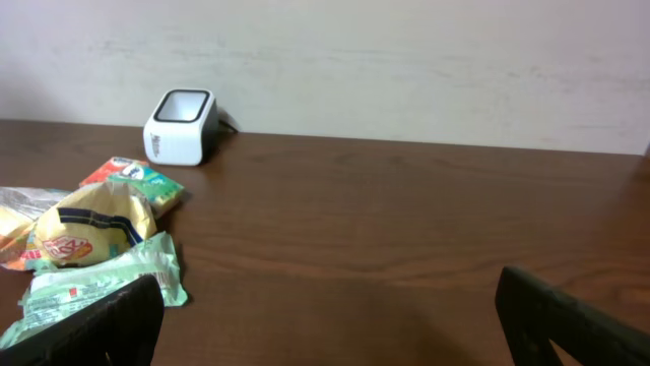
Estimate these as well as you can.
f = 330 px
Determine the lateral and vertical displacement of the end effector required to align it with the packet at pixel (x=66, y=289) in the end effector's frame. 0.208 metres left, 0.118 metres down.
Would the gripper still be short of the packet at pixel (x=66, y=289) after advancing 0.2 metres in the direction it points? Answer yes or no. No.
